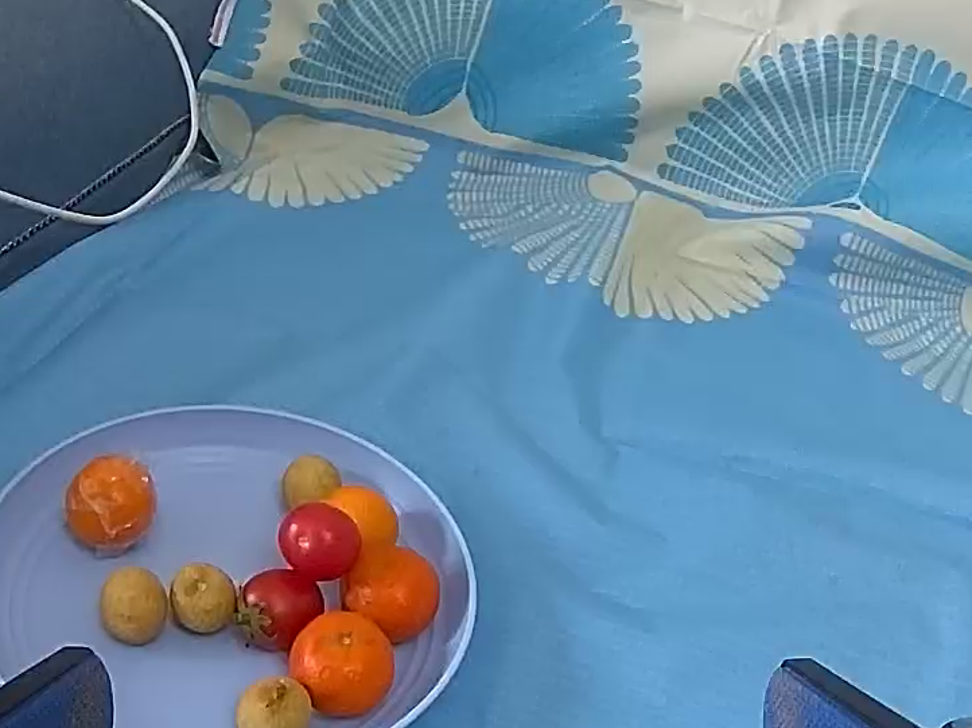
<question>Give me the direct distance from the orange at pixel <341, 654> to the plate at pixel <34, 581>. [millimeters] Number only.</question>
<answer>129</answer>
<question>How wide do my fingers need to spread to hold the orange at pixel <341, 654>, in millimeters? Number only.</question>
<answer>33</answer>
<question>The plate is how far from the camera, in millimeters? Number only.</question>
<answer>370</answer>
